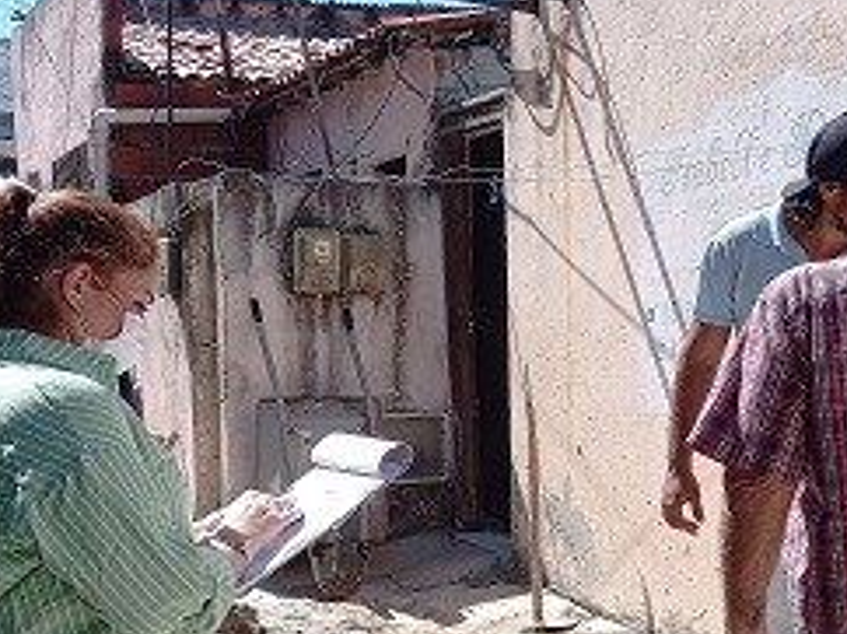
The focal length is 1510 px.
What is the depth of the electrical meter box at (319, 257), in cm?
846.1
